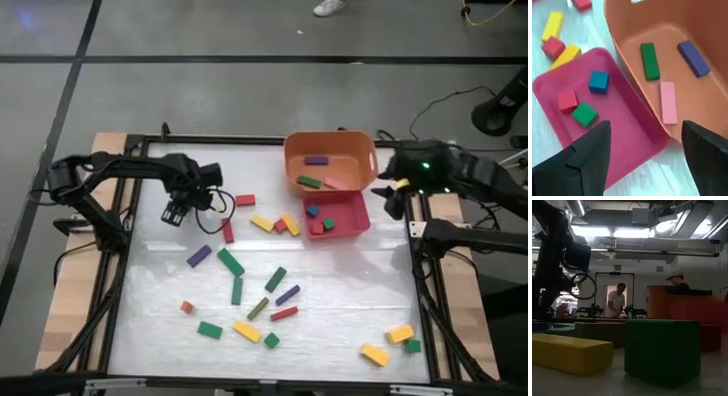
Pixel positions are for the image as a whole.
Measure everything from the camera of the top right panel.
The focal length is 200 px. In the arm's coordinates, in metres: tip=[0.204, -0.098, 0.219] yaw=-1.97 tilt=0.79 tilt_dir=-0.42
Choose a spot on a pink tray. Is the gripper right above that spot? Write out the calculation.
Pink tray: pixel (626, 130)
Going straight down, the gripper lands at: (630, 166)
Gap right in the picture: about -0.007 m
Gap up in the picture: about 0.060 m
Picture right, in the arm's axes = (cos(yaw), sin(yaw)) = (cos(-1.97), sin(-1.97)) = (-0.389, -0.921)
Picture up, in the arm's axes = (-sin(yaw), cos(yaw)) = (0.921, -0.389)
Move = gap right * picture right + gap up * picture up = -0.007 * (-0.389, -0.921) + 0.060 * (0.921, -0.389) = (0.058, -0.017) m
New position = tip + move = (0.204, -0.098) + (0.058, -0.017) = (0.262, -0.115) m
Distance to move = sqrt(0.058^2 + (-0.017)^2) = 0.060 m
Lined up (within 0.02 m)? 0.060 >= 0.02, so no
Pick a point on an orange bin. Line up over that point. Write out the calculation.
Orange bin: pixel (632, 56)
Going straight down, the gripper lands at: (630, 166)
Gap right in the picture: about 0.005 m
Gap up in the picture: about 0.205 m
Picture right, in the arm's axes = (cos(yaw), sin(yaw)) = (cos(-1.97), sin(-1.97)) = (-0.389, -0.921)
Picture up, in the arm's axes = (-sin(yaw), cos(yaw)) = (0.921, -0.389)
Move = gap right * picture right + gap up * picture up = 0.005 * (-0.389, -0.921) + 0.205 * (0.921, -0.389) = (0.187, -0.084) m
New position = tip + move = (0.204, -0.098) + (0.187, -0.084) = (0.391, -0.182) m
Distance to move = sqrt(0.187^2 + (-0.084)^2) = 0.205 m
Lined up before the move (within 0.02 m)? 0.205 >= 0.02, so no
